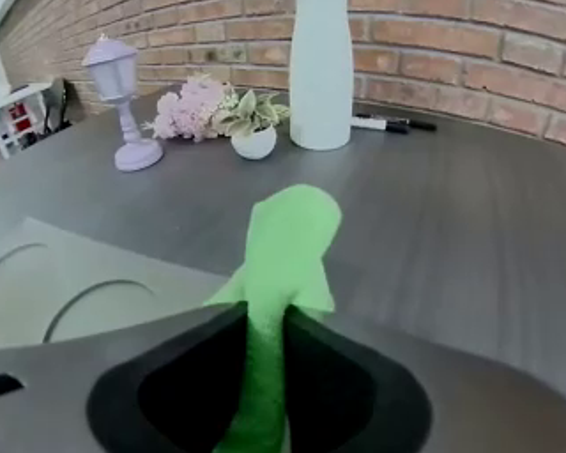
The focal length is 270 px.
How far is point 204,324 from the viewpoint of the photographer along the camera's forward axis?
0.294ft

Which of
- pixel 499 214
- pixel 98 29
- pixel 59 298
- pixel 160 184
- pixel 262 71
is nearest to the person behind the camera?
pixel 59 298

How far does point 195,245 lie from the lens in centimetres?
24.7

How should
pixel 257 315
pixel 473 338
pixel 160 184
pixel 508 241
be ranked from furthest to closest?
pixel 160 184
pixel 508 241
pixel 473 338
pixel 257 315

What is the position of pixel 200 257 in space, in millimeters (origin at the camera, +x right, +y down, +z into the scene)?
(-73, 29, 236)

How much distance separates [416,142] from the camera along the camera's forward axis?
37.4 centimetres

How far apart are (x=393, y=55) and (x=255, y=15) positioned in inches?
12.86

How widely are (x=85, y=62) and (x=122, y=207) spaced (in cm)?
19.5

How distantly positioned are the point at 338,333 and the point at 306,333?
1.4cm

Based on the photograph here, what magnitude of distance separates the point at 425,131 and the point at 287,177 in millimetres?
265

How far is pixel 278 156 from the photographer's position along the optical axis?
35.9 centimetres

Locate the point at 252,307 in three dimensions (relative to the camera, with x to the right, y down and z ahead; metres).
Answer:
(-0.012, 0.033, 0.110)

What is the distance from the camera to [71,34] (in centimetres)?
87.9

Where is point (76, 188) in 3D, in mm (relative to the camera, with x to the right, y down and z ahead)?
(-297, -45, 322)

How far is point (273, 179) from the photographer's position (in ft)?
1.051

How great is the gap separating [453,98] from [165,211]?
0.524m

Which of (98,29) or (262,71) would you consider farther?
(98,29)

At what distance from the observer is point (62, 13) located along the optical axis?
0.815 metres

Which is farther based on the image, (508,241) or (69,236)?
(508,241)

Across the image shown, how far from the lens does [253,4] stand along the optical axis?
0.473m

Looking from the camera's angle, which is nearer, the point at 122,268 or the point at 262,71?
the point at 122,268

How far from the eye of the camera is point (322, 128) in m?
0.346

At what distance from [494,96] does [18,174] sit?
899mm
